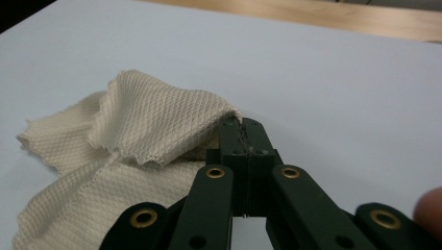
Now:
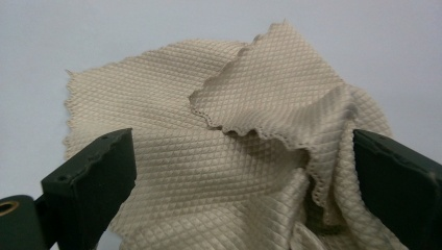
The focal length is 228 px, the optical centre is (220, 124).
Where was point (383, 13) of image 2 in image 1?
out of view
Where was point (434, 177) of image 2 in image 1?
on the gripper
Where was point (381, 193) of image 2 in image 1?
on the gripper
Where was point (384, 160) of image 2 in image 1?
on the gripper
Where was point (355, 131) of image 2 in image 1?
on the gripper
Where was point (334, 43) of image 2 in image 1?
out of view
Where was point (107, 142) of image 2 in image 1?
on the gripper
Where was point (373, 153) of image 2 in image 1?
on the gripper
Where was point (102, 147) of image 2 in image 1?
on the gripper
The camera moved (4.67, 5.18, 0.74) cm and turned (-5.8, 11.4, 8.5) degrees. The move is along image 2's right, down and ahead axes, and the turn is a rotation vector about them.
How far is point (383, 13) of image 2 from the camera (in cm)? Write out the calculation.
Match in image 1: out of view, so can't triangulate
Depth by eye: about 17.0 cm
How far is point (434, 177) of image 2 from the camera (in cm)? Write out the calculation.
Match in image 1: it moves with the camera, so can't triangulate
Depth by eye: about 5.7 cm
